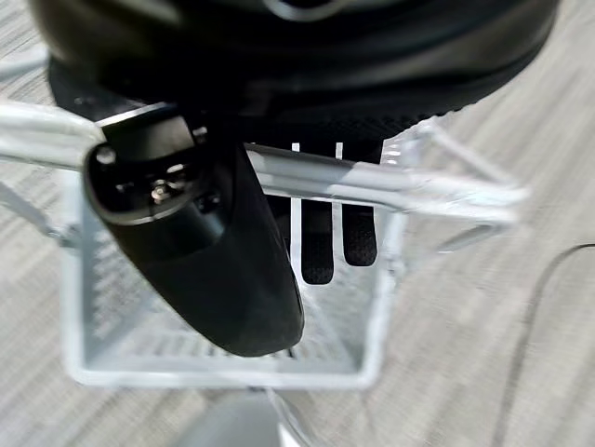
I want the depth gap: how far behind the surface at (223, 375) is the surface at (499, 432)?
a: 8.3 inches b: 12.5 inches c: 18.9 inches d: 5.5 inches
b: 12.5 inches

Going by depth from the camera, is the surface at (15, 124) the nearer one relative to the surface at (503, 116)?
a: Yes b: No
a: Yes

is the camera less than 75 inches away from the surface at (562, 67)
a: No b: Yes
b: Yes

From the camera's point of view, how much farther is the surface at (592, 200) than the surface at (442, 324)?
a: 2.5 inches b: 4.2 inches
b: 4.2 inches

If you stretched a string from the surface at (223, 375) straight to the surface at (503, 116), how long would it be?
a: 13.6 inches b: 36.9 inches c: 22.4 inches d: 60.9 inches
b: 36.9 inches

